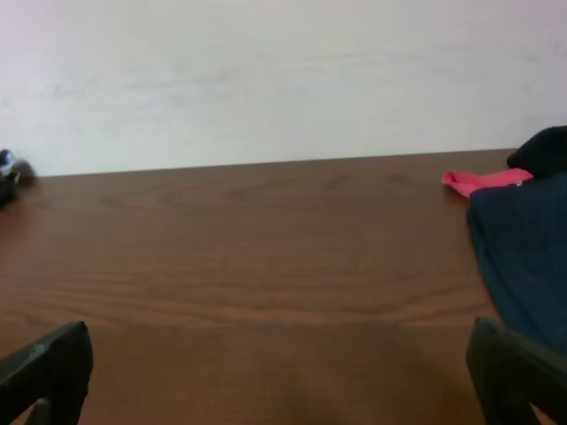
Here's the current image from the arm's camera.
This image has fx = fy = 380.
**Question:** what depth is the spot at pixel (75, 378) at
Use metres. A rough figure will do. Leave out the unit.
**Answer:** 0.09

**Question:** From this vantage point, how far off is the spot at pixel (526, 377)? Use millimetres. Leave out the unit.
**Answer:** 75

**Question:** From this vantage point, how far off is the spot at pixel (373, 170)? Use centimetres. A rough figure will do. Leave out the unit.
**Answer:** 55

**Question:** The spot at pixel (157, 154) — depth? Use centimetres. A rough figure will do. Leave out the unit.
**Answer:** 61

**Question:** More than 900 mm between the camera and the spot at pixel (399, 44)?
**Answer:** No.

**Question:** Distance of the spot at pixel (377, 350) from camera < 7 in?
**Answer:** No.

